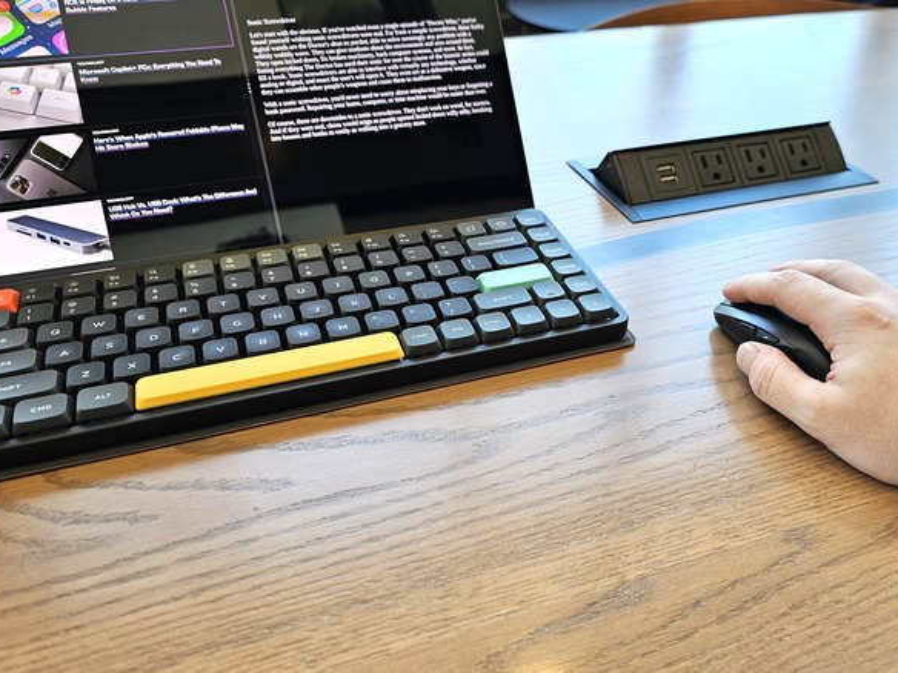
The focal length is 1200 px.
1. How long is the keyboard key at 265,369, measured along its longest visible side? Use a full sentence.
The maximum extent of the keyboard key at 265,369 is roughly 11.8 centimetres.
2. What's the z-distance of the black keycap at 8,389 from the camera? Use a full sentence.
Relative to the camera, the black keycap at 8,389 sits at a depth of 50.9 centimetres.
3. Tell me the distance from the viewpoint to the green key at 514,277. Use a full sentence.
From where the picture was taken, the green key at 514,277 is about 60.3 centimetres away.
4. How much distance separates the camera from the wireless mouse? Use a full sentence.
The depth at the wireless mouse is 57.3 centimetres.
